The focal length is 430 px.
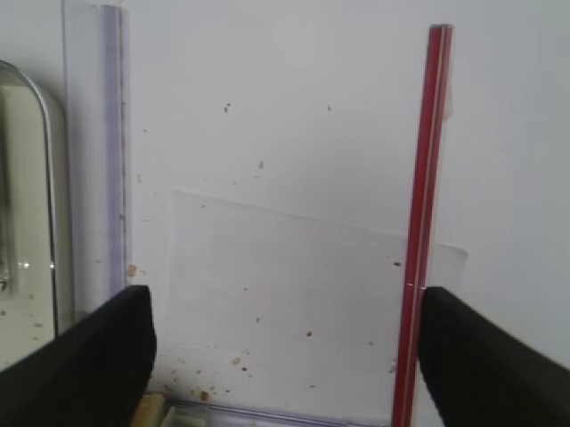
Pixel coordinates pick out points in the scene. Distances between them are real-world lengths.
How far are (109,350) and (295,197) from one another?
0.146 m

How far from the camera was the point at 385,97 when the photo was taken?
8.44 inches

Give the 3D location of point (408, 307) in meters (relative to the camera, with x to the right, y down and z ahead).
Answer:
(0.064, 0.057, 0.230)

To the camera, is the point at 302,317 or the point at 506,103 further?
the point at 302,317

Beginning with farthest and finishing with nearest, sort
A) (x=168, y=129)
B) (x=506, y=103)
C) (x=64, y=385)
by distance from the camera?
1. (x=168, y=129)
2. (x=506, y=103)
3. (x=64, y=385)

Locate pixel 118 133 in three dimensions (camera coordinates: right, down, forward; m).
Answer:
(-0.091, -0.036, 0.236)

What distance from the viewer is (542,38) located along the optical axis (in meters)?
0.201

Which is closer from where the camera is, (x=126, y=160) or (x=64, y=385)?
(x=64, y=385)

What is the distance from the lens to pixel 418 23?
0.207 metres

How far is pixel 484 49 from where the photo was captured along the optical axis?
0.205 m

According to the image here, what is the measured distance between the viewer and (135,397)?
0.107 metres

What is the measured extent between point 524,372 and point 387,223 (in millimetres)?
149

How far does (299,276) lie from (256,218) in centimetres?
3.9

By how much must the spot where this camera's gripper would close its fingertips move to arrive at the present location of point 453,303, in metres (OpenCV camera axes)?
(0.040, -0.008, -0.015)

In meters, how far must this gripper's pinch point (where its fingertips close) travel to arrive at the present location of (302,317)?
0.124

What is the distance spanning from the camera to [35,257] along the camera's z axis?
254 millimetres

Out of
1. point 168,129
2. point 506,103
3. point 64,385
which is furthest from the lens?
point 168,129

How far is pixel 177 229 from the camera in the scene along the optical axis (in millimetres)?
241

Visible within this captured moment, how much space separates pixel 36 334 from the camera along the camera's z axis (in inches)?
10.33

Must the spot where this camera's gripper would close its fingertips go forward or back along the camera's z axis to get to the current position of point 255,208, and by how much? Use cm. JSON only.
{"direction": "forward", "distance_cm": 11.3}

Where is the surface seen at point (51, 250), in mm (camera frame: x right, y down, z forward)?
(-133, 28, 247)

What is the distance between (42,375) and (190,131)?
169 millimetres

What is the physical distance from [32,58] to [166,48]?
76mm

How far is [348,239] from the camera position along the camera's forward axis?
0.228 metres

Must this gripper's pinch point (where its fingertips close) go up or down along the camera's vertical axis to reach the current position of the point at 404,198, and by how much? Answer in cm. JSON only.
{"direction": "up", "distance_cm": 3.4}

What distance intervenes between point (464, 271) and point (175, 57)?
18.4cm

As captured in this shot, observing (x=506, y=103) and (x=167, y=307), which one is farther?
(x=167, y=307)
